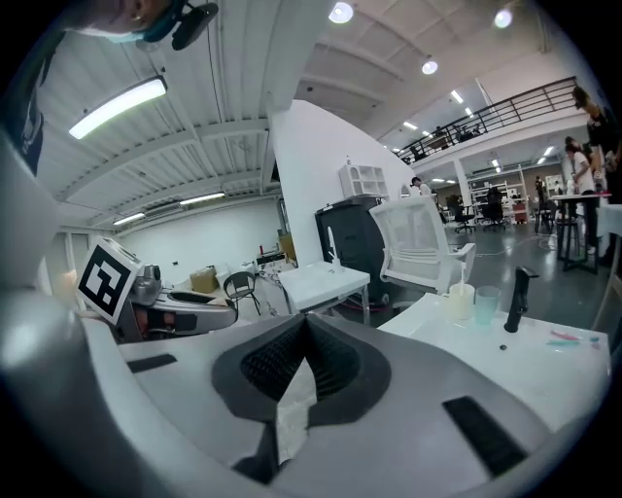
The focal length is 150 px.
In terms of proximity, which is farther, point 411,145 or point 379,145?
point 411,145

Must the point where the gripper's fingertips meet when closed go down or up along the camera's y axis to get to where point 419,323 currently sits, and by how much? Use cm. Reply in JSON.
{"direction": "down", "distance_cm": 20.8}

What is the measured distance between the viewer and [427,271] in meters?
0.68

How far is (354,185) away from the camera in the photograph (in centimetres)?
246.5

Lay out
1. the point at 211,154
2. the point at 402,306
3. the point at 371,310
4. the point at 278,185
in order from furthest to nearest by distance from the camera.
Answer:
the point at 278,185, the point at 211,154, the point at 371,310, the point at 402,306

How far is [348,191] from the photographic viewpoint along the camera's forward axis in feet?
8.26

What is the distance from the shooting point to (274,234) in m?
4.88

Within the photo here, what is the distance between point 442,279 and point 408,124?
266.56 inches

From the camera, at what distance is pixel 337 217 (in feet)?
4.31

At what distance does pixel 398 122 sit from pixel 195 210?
310.66 inches

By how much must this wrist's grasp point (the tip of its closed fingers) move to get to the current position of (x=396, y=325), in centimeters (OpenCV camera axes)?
(29.3, 21.7, 29.4)

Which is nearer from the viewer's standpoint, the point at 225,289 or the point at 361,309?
the point at 361,309

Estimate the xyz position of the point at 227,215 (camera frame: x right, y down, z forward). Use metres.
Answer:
(-2.654, -0.902, 4.452)

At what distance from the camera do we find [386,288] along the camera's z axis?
1.21 meters

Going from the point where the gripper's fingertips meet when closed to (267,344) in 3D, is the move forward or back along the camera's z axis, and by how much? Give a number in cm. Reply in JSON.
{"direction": "back", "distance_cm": 4.4}

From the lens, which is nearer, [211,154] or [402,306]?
[402,306]

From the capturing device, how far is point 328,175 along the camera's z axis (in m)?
2.48

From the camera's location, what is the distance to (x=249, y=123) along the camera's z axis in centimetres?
162.5

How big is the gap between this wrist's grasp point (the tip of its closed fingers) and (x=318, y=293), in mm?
693

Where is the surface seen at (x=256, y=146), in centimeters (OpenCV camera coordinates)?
(-96.4, -177.9, 234.3)

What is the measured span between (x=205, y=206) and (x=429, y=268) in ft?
17.70

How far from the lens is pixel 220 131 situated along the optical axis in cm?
150.3

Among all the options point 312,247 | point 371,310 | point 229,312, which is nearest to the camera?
point 229,312

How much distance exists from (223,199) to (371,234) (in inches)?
188.46

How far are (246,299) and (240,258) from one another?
2.02 meters

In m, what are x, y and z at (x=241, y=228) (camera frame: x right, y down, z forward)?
(-2.204, -0.484, 4.582)

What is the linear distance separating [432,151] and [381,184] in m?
3.96
